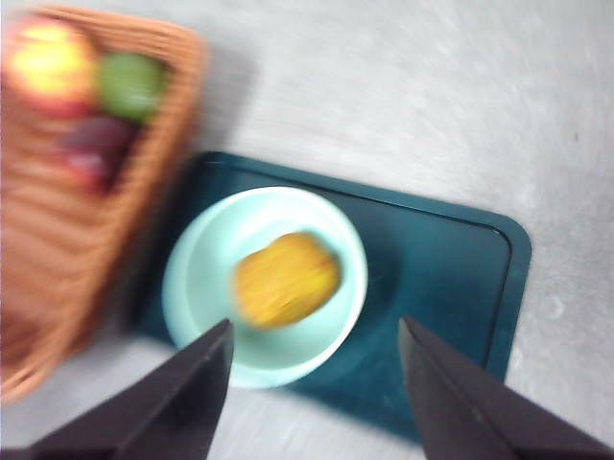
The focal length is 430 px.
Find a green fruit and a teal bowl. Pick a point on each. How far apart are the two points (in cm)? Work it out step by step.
Green fruit: at (130, 77), depth ≈ 32.5 cm
Teal bowl: at (244, 222), depth ≈ 30.9 cm
Difference in the image plane ≈ 14.0 cm
Depth difference = 32.5 − 30.9 = 1.6 cm
Straight-line distance = √(difference in the image plane² + depth difference²) = √(14.0² + 1.6²) = 14.1 cm
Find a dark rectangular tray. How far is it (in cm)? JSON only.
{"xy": [448, 264], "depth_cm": 29.8}
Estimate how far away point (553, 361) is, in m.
0.27
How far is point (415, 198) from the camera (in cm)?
31.4
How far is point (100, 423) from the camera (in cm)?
7.3
